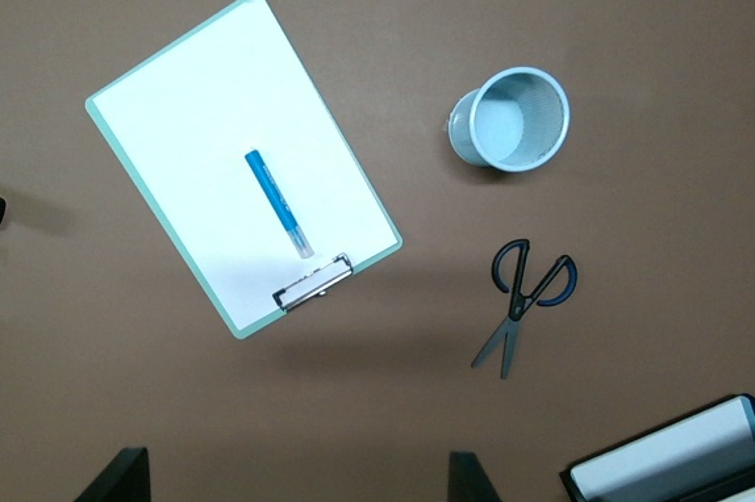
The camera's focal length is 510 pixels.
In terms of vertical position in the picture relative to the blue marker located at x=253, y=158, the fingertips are further down.
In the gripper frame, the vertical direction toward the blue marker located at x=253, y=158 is up.
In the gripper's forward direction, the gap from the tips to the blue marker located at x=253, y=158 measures 39.7 centimeters.
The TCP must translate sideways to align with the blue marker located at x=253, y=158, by 7.5 centimeters to the left.
